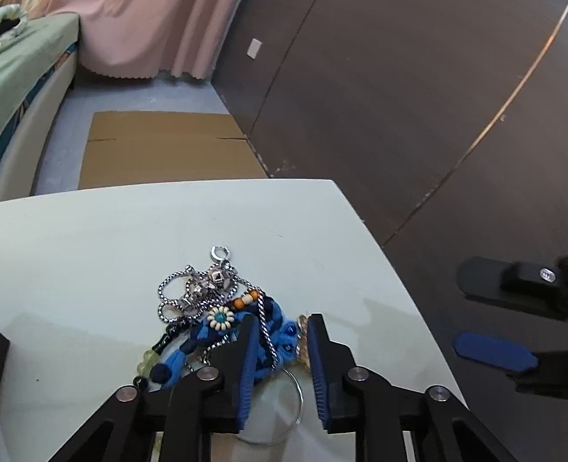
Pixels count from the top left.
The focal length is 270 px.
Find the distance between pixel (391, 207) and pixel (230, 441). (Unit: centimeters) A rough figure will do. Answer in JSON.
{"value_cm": 59}
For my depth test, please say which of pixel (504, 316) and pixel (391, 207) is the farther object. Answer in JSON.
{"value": "pixel (391, 207)"}
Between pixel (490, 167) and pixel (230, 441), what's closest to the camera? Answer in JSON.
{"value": "pixel (230, 441)"}
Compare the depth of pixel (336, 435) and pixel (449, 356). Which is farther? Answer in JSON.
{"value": "pixel (449, 356)"}
